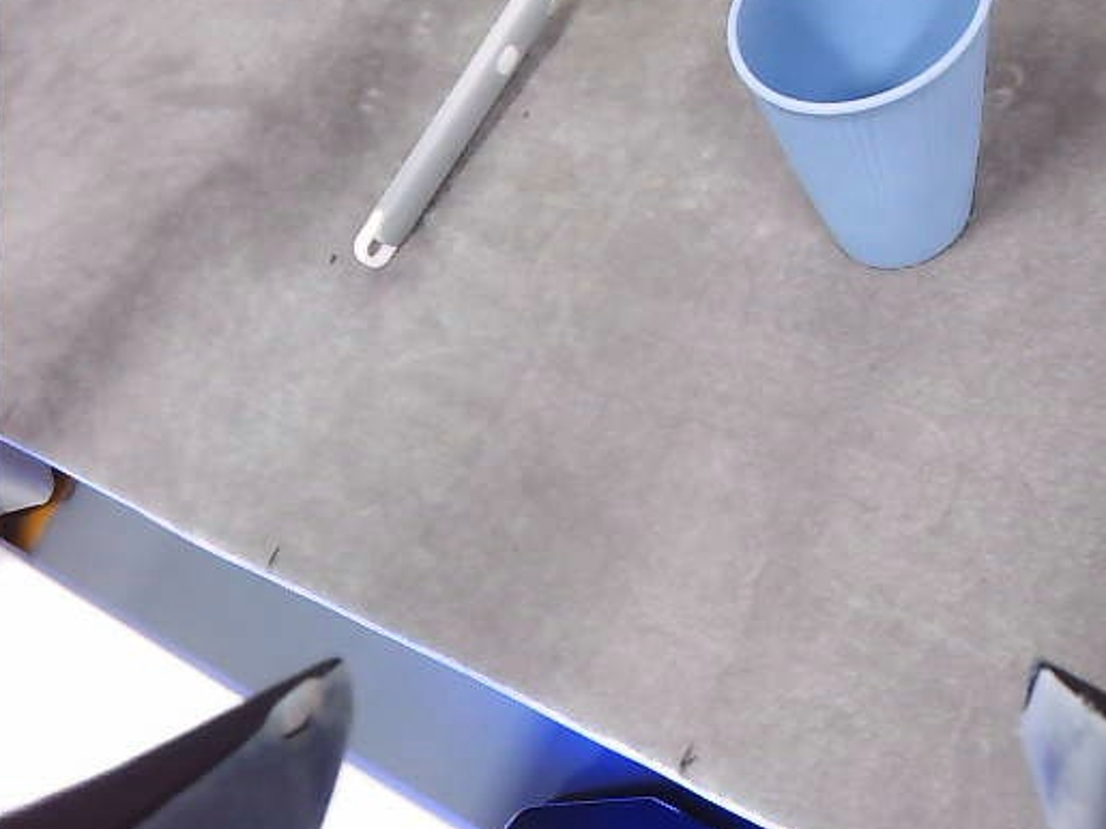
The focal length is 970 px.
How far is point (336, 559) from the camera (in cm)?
43.1
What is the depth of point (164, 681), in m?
0.438
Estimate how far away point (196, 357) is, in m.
0.505
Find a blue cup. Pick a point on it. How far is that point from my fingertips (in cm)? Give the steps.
Where the fingertips would meet: pixel (692, 684), depth ≈ 13.4 cm
Blue cup: pixel (864, 76), depth ≈ 36.3 cm
Ahead = object depth − fingertip depth = 36.3 − 13.4 = 22.9 cm
Right of the fingertips ≈ 6.4 cm
Down from the fingertips ≈ -18.3 cm
Straight-line distance = √(ahead² + right² + down²) = √(22.9² + 6.4² + (-18.3)²) = 30.0 cm
